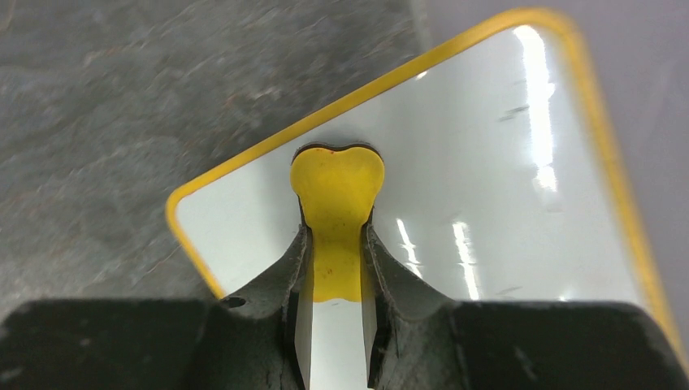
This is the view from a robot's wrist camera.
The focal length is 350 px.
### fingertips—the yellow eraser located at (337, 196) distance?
0.9 inches

